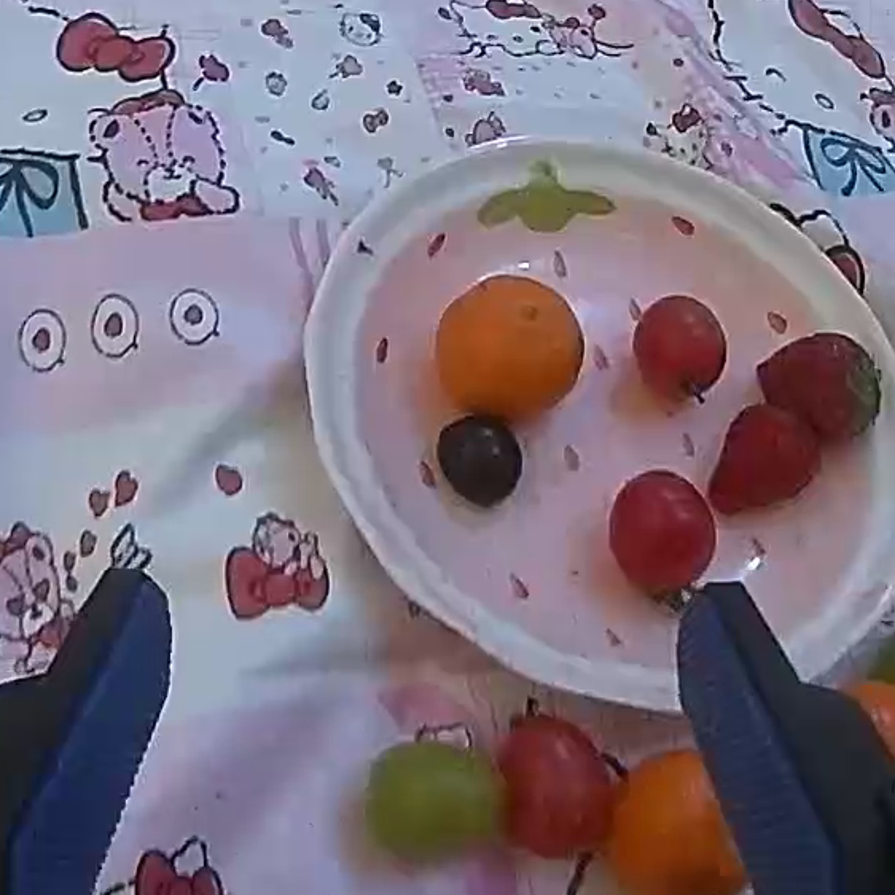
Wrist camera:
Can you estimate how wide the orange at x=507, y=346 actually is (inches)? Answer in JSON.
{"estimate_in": 1.7}
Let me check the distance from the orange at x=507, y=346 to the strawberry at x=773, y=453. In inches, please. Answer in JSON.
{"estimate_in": 3.5}
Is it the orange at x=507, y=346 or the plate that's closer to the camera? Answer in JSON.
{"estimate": "orange"}
